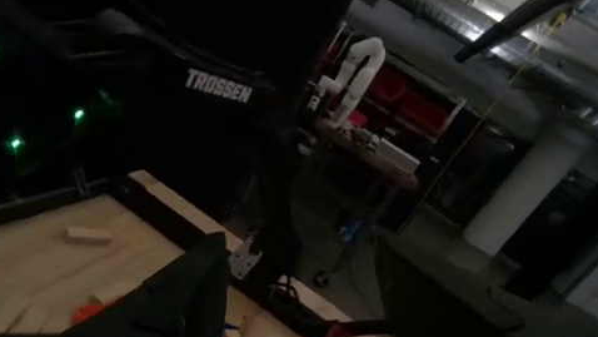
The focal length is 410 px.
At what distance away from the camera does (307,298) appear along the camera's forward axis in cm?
88.5

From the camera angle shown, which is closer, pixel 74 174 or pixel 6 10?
pixel 6 10

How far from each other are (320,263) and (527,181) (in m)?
3.68

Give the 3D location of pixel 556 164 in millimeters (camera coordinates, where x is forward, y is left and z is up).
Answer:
(5423, -3285, 42)

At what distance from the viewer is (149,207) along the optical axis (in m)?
0.84

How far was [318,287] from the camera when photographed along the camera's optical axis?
9.848ft

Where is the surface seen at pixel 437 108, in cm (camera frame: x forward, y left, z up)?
(385.0, -126.3, 54.9)

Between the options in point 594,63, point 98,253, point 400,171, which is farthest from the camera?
point 594,63

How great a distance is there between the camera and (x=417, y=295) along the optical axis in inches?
3.29

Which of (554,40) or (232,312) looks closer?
(232,312)

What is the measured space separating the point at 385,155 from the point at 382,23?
11.081ft

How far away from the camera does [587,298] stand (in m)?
5.68

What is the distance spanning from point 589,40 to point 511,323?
5.16 meters

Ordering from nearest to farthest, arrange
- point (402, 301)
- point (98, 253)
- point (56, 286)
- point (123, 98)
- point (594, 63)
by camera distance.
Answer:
point (402, 301), point (123, 98), point (56, 286), point (98, 253), point (594, 63)

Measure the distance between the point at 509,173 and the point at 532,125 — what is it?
667mm

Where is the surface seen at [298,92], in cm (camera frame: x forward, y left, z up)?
(134.5, 0.5, 25.0)

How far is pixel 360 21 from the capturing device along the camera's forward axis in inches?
220.60

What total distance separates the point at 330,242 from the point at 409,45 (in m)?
3.23

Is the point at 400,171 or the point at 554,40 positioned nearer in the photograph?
the point at 400,171

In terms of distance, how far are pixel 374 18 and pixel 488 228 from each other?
10.768 ft

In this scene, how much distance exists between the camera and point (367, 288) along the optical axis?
347.8cm

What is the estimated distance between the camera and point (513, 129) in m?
5.51

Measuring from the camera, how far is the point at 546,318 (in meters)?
0.06
